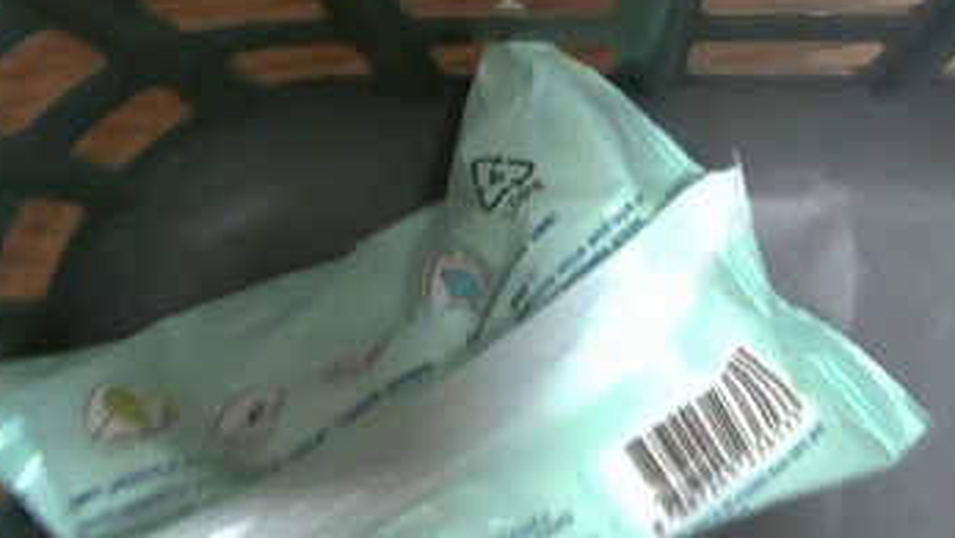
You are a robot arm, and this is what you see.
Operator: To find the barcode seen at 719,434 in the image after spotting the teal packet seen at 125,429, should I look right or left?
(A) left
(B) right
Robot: (B)
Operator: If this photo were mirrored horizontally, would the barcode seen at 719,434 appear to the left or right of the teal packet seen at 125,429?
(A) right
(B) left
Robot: (B)
